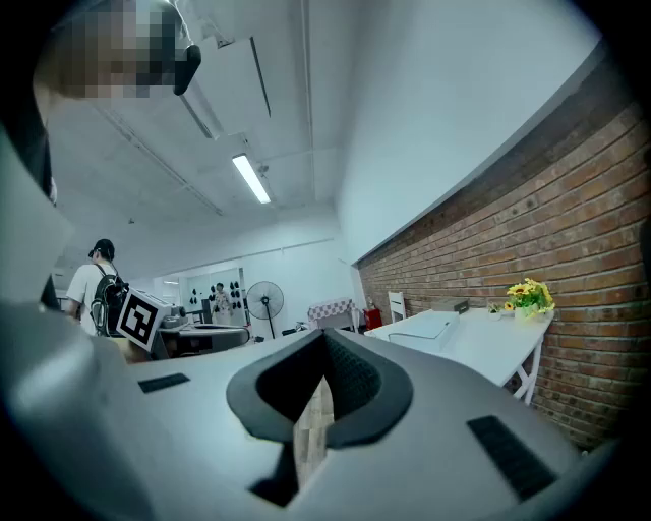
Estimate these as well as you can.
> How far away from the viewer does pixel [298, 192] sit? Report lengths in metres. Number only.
3.4
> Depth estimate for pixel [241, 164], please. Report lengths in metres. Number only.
1.8
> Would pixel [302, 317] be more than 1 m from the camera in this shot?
yes
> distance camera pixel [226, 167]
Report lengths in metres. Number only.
2.3
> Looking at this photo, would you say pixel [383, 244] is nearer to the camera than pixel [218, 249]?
yes
